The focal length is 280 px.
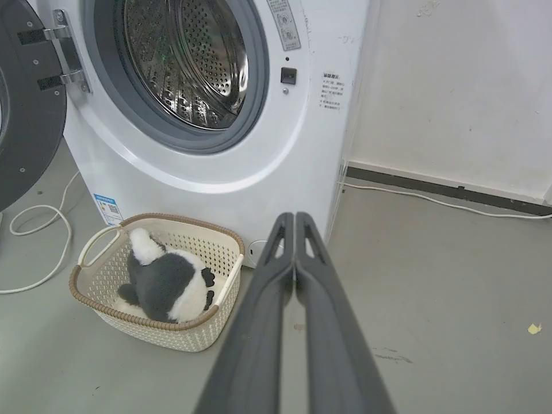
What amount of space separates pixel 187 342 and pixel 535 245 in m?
1.00

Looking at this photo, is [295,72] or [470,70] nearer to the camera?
[295,72]

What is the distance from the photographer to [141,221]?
65.0 centimetres

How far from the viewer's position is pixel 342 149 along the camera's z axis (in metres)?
0.43

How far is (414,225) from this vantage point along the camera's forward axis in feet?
2.88

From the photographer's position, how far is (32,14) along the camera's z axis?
1.428 ft

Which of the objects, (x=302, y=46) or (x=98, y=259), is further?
(x=98, y=259)

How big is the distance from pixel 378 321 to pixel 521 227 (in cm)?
63.7

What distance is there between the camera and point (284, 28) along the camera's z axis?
0.37m

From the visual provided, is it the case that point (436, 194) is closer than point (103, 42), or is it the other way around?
point (103, 42)

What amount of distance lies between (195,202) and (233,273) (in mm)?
190

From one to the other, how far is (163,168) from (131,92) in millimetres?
158

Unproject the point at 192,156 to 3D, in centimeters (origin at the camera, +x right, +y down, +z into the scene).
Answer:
(-16.4, -10.0, 56.4)

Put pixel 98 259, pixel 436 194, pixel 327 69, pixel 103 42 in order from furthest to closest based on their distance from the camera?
pixel 436 194 → pixel 98 259 → pixel 103 42 → pixel 327 69

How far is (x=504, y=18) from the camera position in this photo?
646 millimetres

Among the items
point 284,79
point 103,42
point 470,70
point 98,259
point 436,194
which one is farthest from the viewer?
point 436,194

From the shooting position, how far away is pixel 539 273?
0.72 m

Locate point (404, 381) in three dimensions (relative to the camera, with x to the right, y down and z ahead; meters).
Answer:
(0.249, 0.339, 0.534)

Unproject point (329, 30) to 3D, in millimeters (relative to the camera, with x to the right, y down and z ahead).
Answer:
(65, -216, 337)

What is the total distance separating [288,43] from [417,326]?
2.048 ft

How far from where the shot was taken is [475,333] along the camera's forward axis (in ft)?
1.99

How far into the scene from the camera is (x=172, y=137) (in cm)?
55.9

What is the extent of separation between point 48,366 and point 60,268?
0.26 metres
